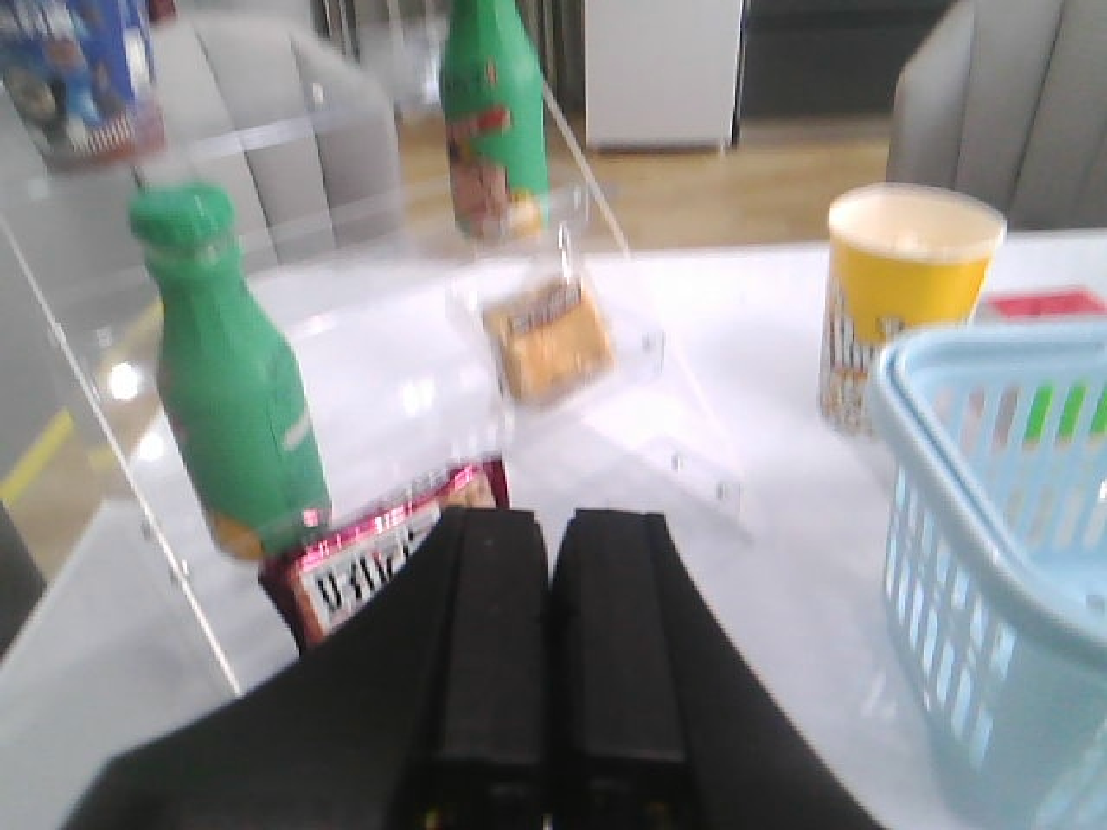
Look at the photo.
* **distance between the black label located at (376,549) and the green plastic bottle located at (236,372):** 11.7 centimeters
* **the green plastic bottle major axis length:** 19.3 centimeters
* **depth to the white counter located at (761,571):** 57.8 centimeters
